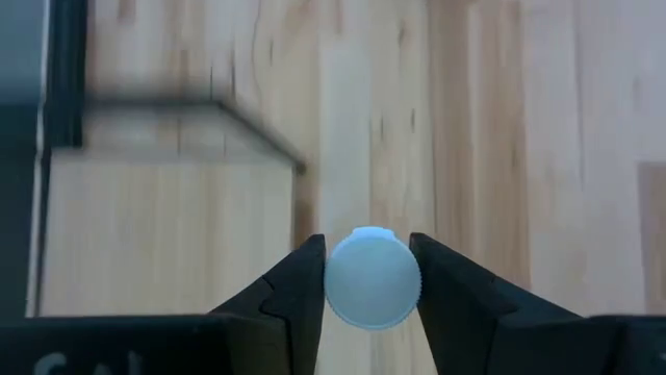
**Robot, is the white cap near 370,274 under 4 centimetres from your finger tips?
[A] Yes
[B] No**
A

